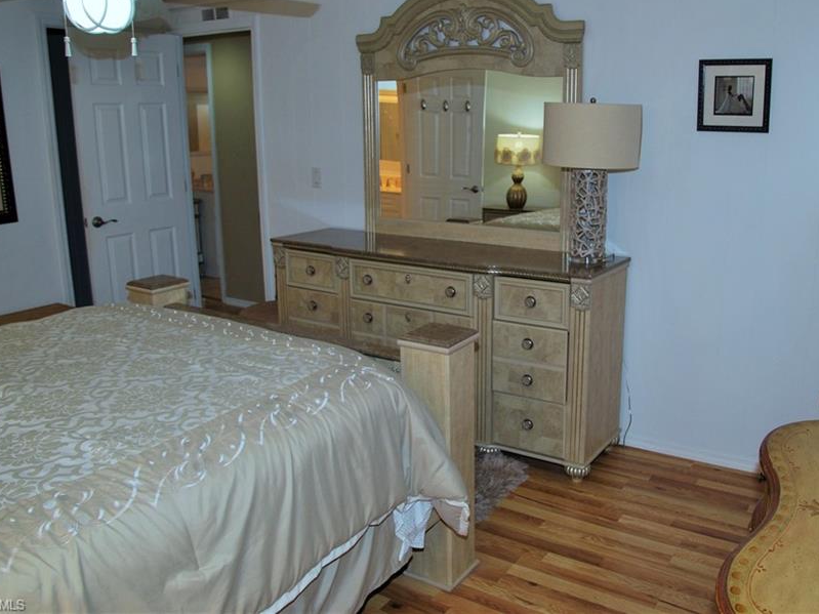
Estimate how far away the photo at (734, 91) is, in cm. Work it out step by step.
Opposite edges: (697, 95), (771, 95)
Actual size ~ 31.5 cm
Size in the image = 771 - 697 = 74 px
Focal length ~ 700 px
Depth = focal length * actual size / size in the image = 700 * 31.5 / 74 = 298.0 cm
